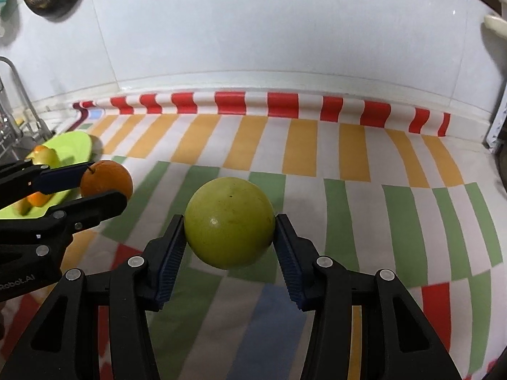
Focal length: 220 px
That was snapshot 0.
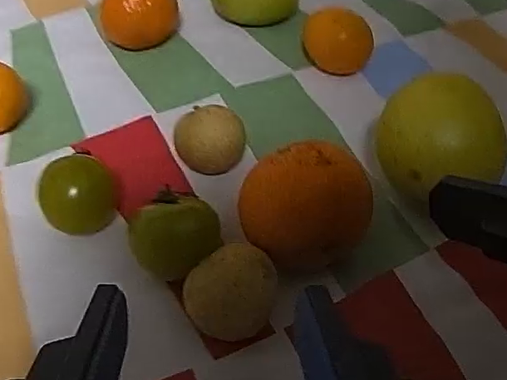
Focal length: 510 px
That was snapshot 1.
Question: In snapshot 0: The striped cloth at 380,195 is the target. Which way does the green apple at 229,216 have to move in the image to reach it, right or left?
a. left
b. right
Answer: b

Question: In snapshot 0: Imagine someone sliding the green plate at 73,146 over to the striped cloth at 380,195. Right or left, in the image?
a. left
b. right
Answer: b

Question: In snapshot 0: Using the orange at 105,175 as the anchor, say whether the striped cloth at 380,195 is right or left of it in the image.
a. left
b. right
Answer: b

